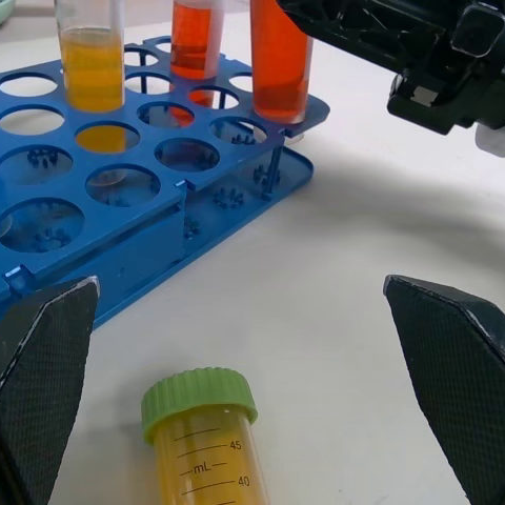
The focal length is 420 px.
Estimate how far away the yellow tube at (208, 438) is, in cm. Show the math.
Actual size: about 3.1 cm
Endpoints: (151, 445), (252, 434)
Size in the image = sqrt((252 - 151)^2 + (445 - 434)^2) = 102 px
Distance = focal length * actual size / size in the image = 420 * 3.1 / 102 = 12.8 cm
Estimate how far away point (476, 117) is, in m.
0.16
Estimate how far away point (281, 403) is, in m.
0.15
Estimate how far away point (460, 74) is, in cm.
15.3
